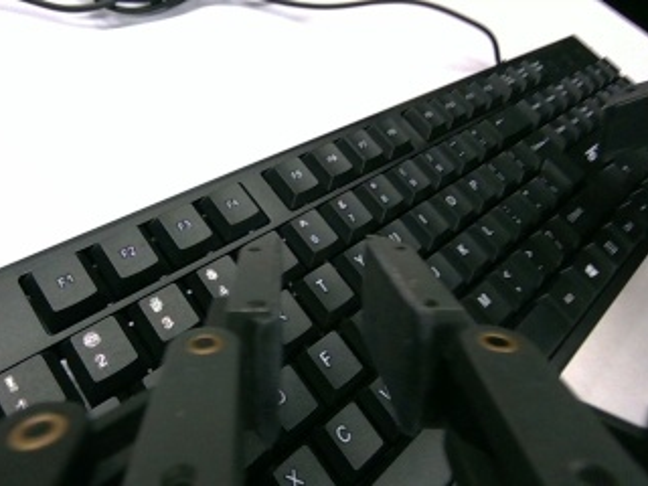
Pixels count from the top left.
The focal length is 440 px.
Operator: Check whether the spot at pixel <231, 69> lies at a greater depth than the spot at pixel <397, 343>. (Y/N)
Robot: Y
Operator: How far back from the lens is the spot at pixel <23, 241>?
Robot: 5.3 inches.
Operator: What is the distance between the spot at pixel <482, 175> and the spot at pixel <482, 75>, measured point to point?
Robot: It's about 3.4 inches.
Operator: What's the camera's distance to the spot at pixel <430, 45>?
Robot: The camera is 11.6 inches from the spot at pixel <430, 45>.
